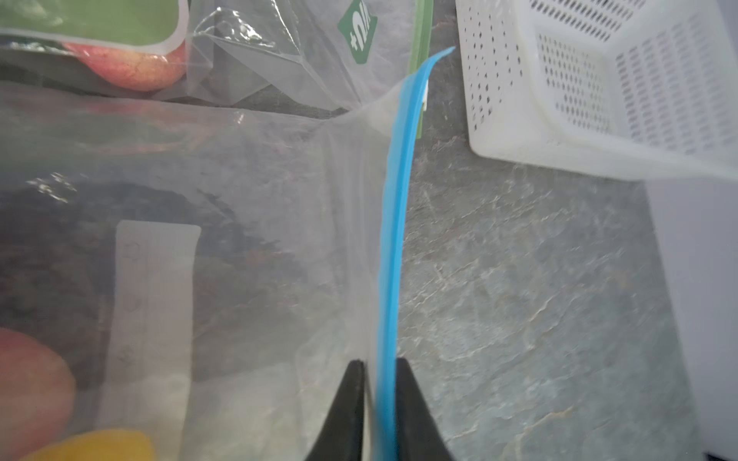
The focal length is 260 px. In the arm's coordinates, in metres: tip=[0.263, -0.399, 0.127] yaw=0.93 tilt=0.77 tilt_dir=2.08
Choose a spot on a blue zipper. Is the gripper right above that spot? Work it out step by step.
Blue zipper: pixel (393, 239)
Spot straight below the gripper: (318, 330)
Error right in the image ~ -0.005 m, after correcting for the viewing angle (in raw pixels, the point is right of the landing spot)
Error up in the image ~ 0.041 m
Image right, in the arm's axes = (cos(yaw), sin(yaw)) = (cos(0.93), sin(0.93)) = (0.598, 0.802)
Image up, in the arm's axes = (-sin(yaw), cos(yaw)) = (-0.802, 0.598)
Move = error right * image right + error up * image up = -0.005 * (0.598, 0.802) + 0.041 * (-0.802, 0.598) = (-0.036, 0.021) m
New position = tip + move = (0.263, -0.399) + (-0.036, 0.021) = (0.227, -0.378) m
Length of the move = sqrt((-0.036)**2 + 0.021**2) = 0.042 m
Lined up (within 0.02 m)? 0.042 >= 0.02, so no
